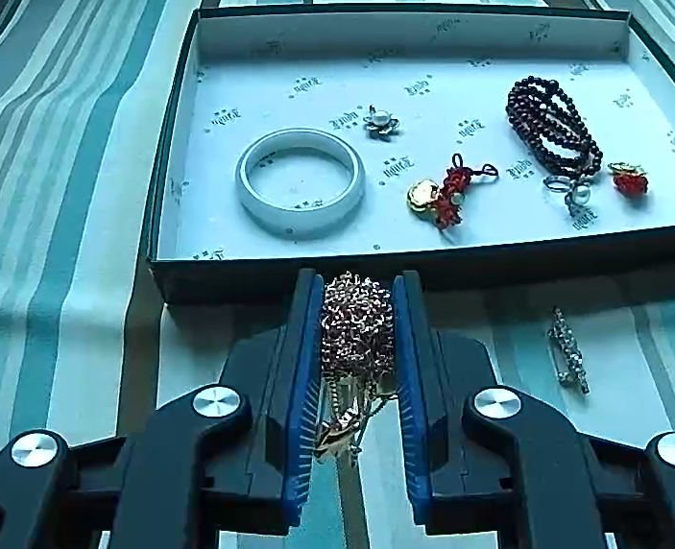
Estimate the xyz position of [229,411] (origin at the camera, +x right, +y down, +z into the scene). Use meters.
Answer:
(-0.014, 0.019, 0.079)

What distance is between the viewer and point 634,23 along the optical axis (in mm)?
382

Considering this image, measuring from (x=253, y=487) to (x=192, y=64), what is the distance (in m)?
0.338

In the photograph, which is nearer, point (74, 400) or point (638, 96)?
point (74, 400)

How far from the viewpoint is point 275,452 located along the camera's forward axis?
7.6 centimetres

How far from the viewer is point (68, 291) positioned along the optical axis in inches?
10.73

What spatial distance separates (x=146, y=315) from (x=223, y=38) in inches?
8.34

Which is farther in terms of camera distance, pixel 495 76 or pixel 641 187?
pixel 495 76

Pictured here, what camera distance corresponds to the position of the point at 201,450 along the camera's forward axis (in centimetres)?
7.3

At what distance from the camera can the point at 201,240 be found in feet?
0.963

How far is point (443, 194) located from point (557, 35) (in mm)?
196

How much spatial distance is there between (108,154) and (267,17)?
14.3 cm

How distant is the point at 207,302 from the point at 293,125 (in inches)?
5.19

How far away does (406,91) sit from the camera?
0.369 metres

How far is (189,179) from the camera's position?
1.045ft

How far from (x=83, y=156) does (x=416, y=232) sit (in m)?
0.199

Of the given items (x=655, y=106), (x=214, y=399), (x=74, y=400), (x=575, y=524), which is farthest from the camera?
(x=655, y=106)

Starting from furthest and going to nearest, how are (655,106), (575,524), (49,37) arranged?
(49,37)
(655,106)
(575,524)

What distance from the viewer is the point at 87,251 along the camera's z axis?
0.288m

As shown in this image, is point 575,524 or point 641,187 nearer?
point 575,524

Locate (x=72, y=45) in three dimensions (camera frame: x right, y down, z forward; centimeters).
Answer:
(-21.9, -17.6, 41.9)

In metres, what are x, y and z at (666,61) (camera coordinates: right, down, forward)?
(0.235, -0.141, 0.352)

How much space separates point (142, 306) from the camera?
10.60 inches
